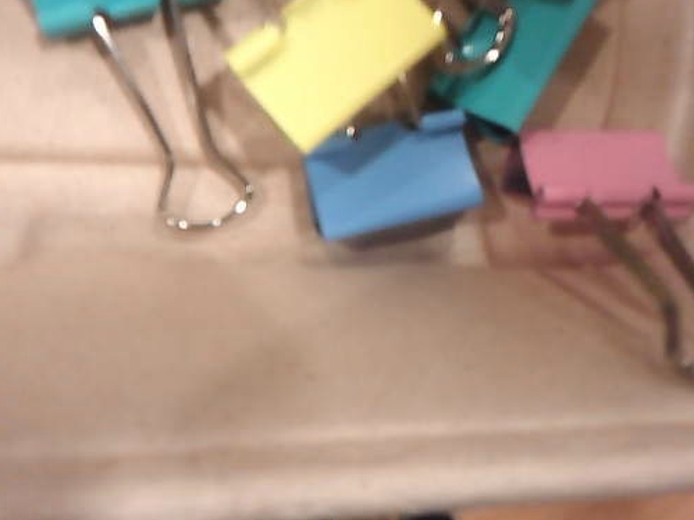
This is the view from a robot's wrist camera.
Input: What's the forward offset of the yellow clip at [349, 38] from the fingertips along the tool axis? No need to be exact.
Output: 2 cm forward.
